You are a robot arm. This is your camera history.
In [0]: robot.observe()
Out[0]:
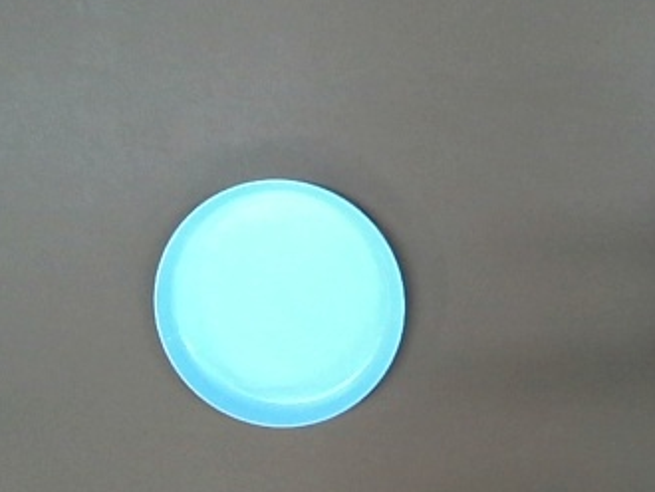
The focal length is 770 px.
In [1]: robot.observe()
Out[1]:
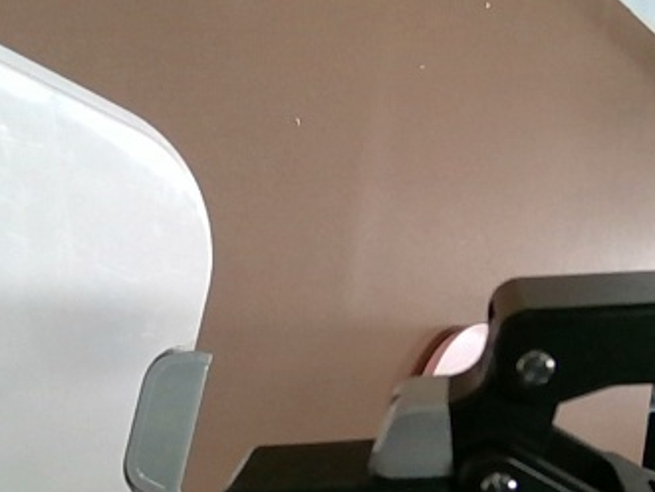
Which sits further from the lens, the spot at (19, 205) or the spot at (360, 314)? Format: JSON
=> {"result": "spot at (360, 314)"}
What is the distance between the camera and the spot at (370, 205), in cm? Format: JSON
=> {"result_cm": 65.0}
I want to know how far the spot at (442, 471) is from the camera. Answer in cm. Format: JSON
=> {"result_cm": 12.6}
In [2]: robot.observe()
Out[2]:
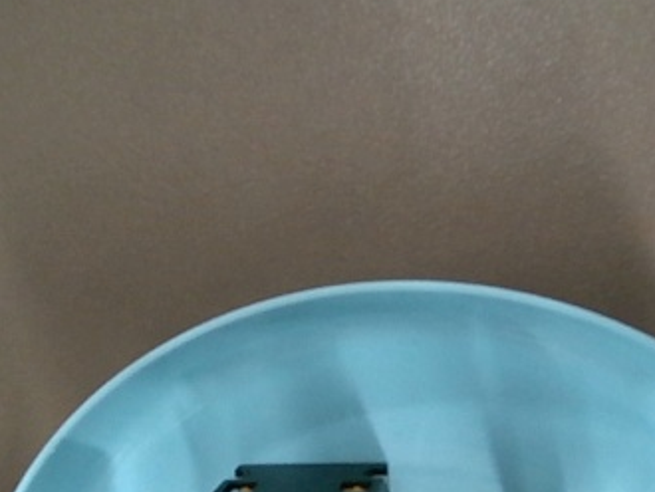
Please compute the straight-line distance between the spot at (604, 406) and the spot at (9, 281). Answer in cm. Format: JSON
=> {"result_cm": 12.8}
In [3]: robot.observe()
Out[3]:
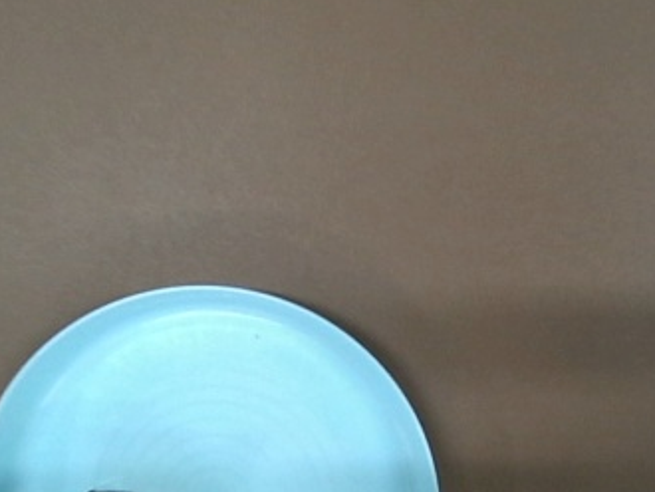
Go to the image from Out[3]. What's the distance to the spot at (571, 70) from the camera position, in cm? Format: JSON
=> {"result_cm": 31.5}
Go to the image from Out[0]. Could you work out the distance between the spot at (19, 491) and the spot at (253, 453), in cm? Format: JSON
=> {"result_cm": 19.8}
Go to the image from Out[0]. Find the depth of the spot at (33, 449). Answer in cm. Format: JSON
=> {"result_cm": 62.5}
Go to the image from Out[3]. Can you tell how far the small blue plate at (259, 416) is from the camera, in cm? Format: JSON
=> {"result_cm": 31.6}
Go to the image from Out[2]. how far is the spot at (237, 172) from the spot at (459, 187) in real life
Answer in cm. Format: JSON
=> {"result_cm": 4.5}
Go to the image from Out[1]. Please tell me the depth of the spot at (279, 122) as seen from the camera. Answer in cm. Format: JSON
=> {"result_cm": 57.1}
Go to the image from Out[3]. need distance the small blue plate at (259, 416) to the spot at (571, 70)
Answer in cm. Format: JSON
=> {"result_cm": 19.0}
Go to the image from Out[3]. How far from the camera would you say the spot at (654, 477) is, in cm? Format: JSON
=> {"result_cm": 30.9}
